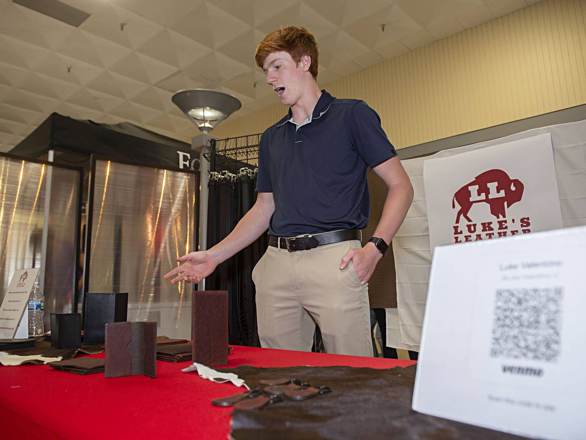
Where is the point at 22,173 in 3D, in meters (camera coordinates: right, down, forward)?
(-1.85, -0.32, 3.02)

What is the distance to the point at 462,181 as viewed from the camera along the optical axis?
278cm

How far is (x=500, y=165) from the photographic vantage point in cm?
263

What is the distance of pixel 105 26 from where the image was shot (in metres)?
4.75

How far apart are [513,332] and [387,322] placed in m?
2.91

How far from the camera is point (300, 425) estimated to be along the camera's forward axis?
381 mm

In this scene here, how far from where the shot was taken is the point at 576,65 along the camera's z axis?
4.05 m

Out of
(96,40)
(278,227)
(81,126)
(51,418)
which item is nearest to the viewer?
(51,418)

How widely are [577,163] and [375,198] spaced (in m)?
1.20

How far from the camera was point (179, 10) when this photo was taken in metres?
4.48

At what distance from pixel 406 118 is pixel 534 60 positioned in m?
1.40

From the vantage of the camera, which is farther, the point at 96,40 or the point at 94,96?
the point at 94,96

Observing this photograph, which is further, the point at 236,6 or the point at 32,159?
the point at 236,6

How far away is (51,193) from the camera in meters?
3.18

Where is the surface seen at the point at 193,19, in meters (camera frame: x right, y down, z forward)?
(-1.04, -2.10, 4.62)

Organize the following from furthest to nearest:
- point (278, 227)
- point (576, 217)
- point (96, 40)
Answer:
point (96, 40) → point (576, 217) → point (278, 227)

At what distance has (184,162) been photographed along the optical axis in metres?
4.12

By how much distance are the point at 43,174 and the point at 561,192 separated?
335cm

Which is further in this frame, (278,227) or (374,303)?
(374,303)

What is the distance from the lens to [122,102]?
6379 mm

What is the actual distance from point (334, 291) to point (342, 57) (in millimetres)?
4642

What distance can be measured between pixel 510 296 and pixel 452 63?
5.09m

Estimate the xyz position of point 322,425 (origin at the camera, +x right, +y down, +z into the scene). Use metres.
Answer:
(0.03, 0.18, 0.38)
